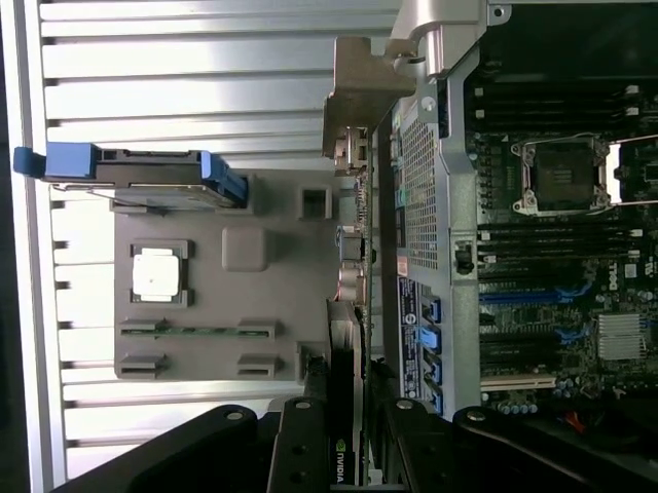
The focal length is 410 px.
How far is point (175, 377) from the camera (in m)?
0.40
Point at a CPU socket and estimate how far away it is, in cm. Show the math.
Position in the image: (562, 175)
Edges: (521, 177), (604, 174)
Span in pixels = √((604 − 521)² + (177 − 174)²) = 83 px
Actual span ≈ 8.1 cm
Depth = focal length × actual span / span in pixels = 410 × 8.1 / 83 = 40.0 cm
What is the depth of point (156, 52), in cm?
39.8
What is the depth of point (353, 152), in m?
0.15
